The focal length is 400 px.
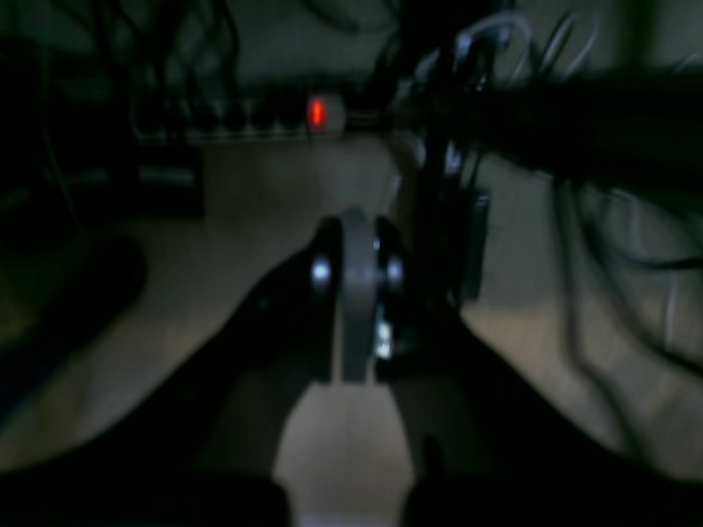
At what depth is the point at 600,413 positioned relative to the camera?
0.53 meters

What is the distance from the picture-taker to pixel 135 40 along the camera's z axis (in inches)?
14.88

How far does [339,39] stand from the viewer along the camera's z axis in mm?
380

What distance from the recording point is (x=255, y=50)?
38.2 centimetres

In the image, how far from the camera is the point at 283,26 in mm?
375

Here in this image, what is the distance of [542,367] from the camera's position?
49.9cm

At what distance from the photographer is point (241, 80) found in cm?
39.1

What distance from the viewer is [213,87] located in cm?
39.4

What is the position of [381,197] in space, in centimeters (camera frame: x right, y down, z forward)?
(3.2, -7.2, 44.1)

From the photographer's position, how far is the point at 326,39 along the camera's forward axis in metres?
0.38

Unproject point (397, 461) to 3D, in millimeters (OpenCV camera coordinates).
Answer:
(66, 288, 575)
